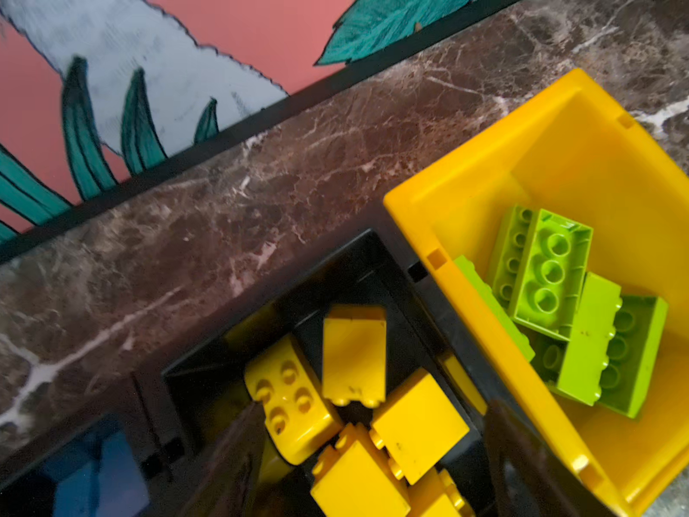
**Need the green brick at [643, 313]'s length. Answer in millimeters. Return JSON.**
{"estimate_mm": 62}

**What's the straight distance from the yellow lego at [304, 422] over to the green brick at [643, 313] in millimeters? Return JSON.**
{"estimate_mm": 196}

